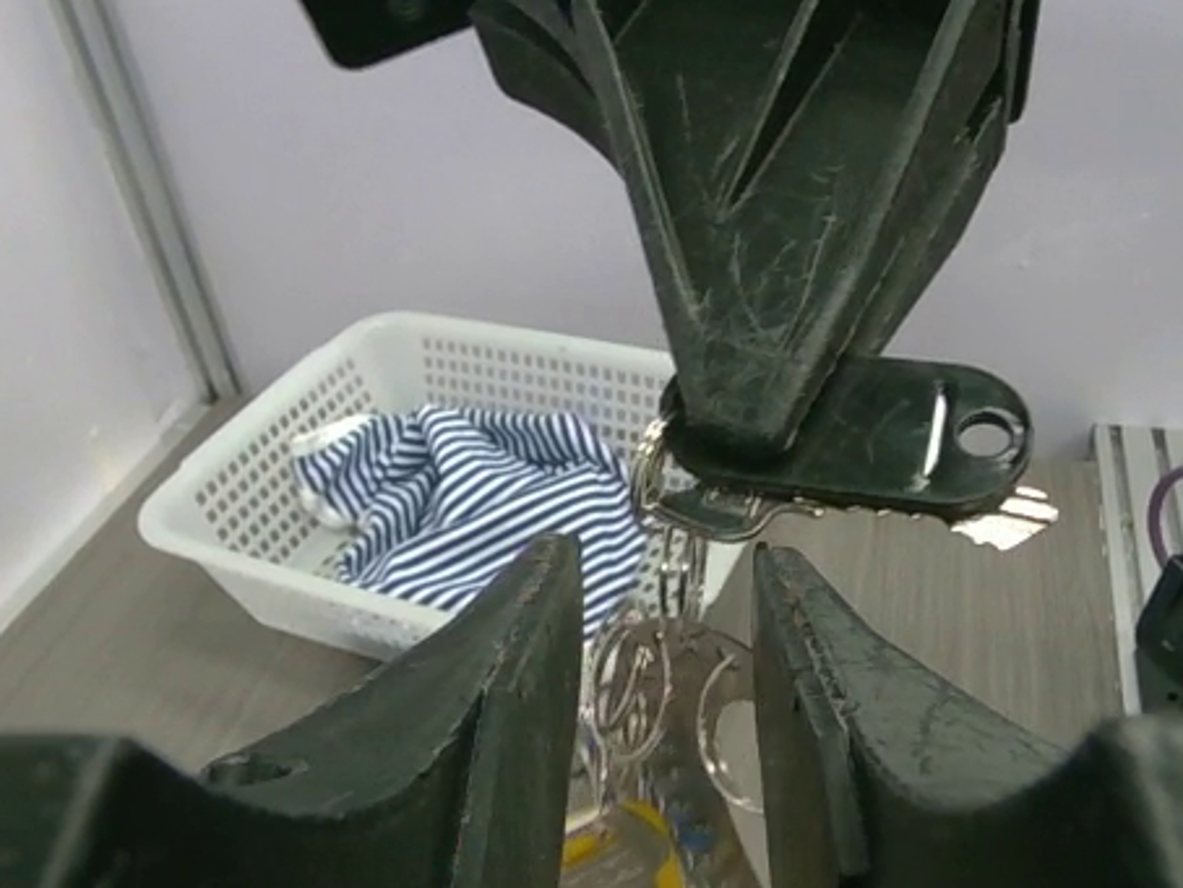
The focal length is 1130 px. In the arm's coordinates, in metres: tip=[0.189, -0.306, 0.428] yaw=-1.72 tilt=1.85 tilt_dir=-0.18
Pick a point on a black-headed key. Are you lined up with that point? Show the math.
Black-headed key: at (884, 433)
Where the gripper would land if lowered straight down: below the picture
Gap right in the picture ≈ 0.030 m
Gap up in the picture ≈ 0.003 m
Picture right, in the arm's axes = (cos(yaw), sin(yaw)) = (cos(-1.72), sin(-1.72)) = (-0.149, -0.989)
Picture up, in the arm's axes = (-sin(yaw), cos(yaw)) = (0.989, -0.149)
Move = gap right * picture right + gap up * picture up = 0.030 * (-0.149, -0.989) + 0.003 * (0.989, -0.149) = (-0.002, -0.030) m
Goal = tip + move = (0.189, -0.306) + (-0.002, -0.030) = (0.187, -0.336) m
Distance to move = sqrt((-0.002)^2 + (-0.030)^2) = 0.030 m
Lined up (within 0.02 m)? 0.030 >= 0.02, so no
